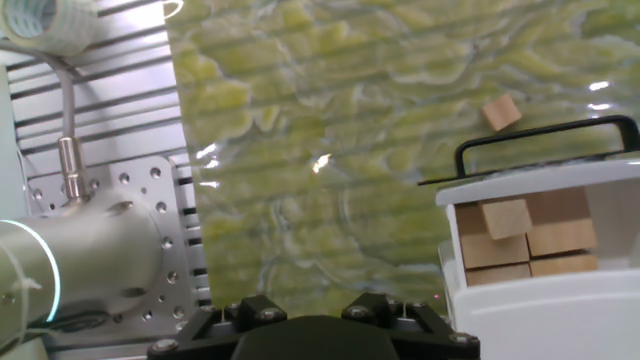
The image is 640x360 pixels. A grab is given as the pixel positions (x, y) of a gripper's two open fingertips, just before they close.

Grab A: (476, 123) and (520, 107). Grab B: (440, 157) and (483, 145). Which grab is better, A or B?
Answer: A

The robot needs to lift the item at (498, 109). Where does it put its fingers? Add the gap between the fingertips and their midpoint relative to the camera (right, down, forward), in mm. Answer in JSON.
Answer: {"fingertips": [[476, 127], [519, 102]], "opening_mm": 52, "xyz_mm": [193, -67, 500]}

